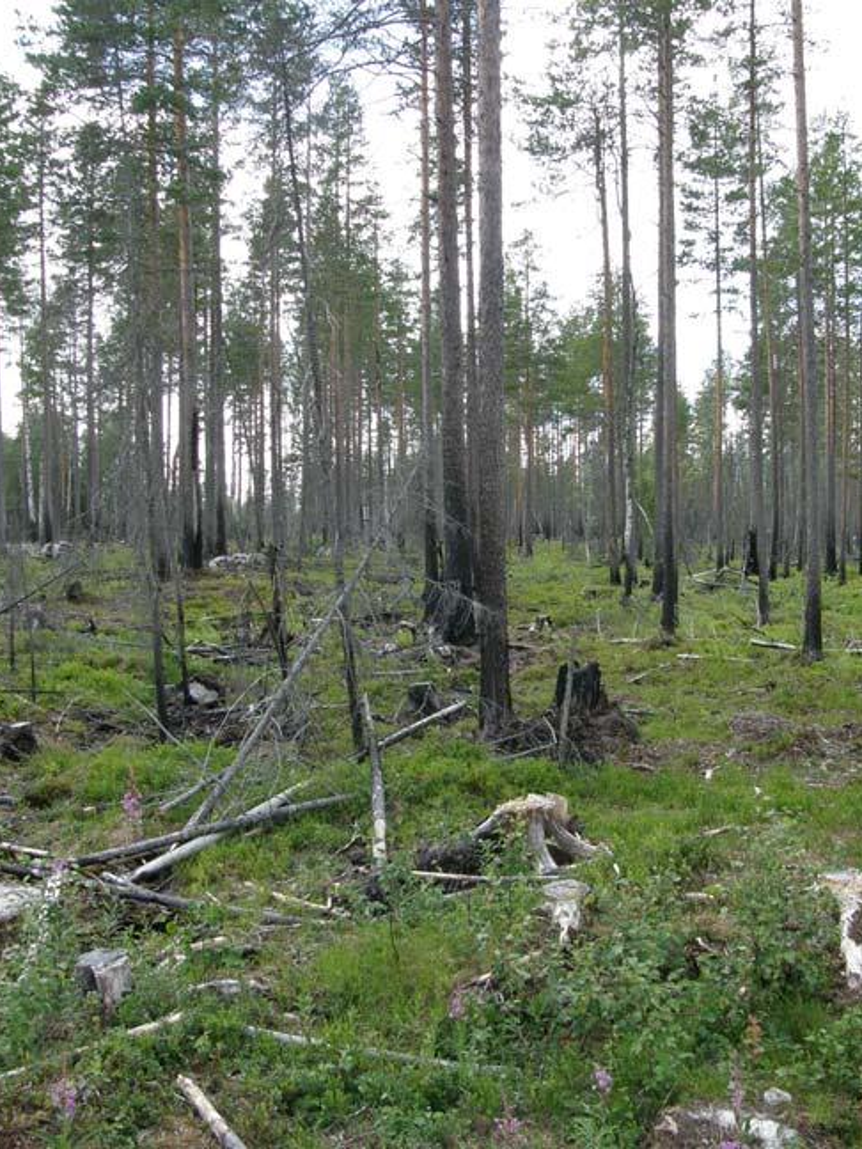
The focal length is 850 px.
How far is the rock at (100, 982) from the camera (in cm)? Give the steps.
Opposite edges: (105, 948), (105, 1009)
Physical span ≈ 29.7 cm
Span in the image = 1009 − 948 = 61 px
Depth = focal length × physical span ÷ span in the image = 850 × 29.7 ÷ 61 = 413.9 cm
